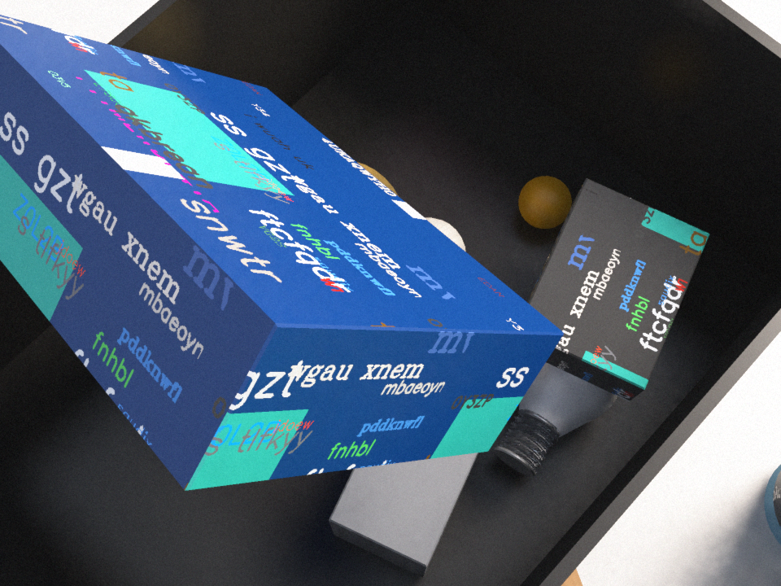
So how far away from us is the box at <615, 287> in this picture? Reply in plain English. 0.533 m, roughly.
Guess how far the ball at <544, 202> is from the lens. Reply in plain English. The ball at <544, 202> sits about 0.609 m away.
Is the point at <307, 63> at a shallower depth than the point at <540, 318>? No
How far is the point at <580, 468> from me, looking through this camera? Reply in plain English. It's roughly 0.588 m from the lens.
Check the photo: how much farther is the point at <131, 12> than the point at <761, 448>? Reply in plain English. Roughly 0.093 m.
